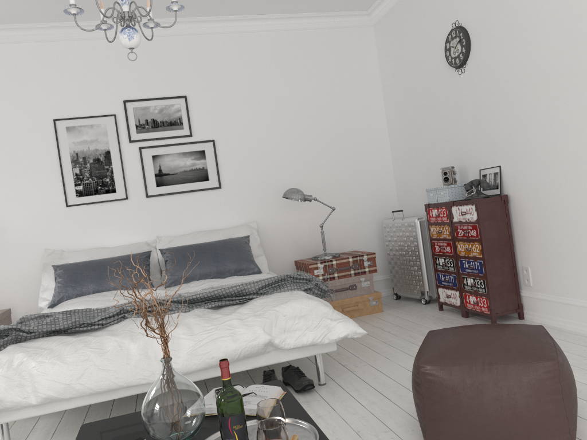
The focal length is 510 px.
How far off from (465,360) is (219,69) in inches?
156

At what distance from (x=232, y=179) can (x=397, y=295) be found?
2026mm

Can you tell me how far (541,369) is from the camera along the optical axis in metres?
1.84

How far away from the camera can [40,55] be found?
15.2ft

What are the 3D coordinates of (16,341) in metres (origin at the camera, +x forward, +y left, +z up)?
(2.83, 1.54, -0.68)

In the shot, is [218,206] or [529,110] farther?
[218,206]

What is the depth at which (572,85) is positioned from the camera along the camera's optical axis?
3.08 metres

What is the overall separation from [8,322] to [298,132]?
10.4 feet

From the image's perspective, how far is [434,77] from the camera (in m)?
4.49

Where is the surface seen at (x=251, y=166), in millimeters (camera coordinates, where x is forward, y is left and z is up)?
(5119, 418, 540)

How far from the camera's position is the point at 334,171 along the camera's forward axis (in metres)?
5.34

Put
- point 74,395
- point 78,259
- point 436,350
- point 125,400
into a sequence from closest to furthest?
point 436,350
point 74,395
point 125,400
point 78,259

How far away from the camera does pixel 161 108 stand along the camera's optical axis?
490cm

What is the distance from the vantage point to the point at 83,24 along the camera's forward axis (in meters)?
4.67

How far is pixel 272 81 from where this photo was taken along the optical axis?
17.0ft

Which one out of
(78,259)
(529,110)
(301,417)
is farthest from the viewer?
(78,259)

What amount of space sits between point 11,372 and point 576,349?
3065 millimetres

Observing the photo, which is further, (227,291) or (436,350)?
(227,291)

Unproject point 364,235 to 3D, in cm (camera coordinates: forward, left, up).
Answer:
(541, -75, -16)

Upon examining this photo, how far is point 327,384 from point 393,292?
2.35m

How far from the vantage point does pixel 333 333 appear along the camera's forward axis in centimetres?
276

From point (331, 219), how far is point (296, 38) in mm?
1912

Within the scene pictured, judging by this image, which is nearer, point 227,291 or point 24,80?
point 227,291
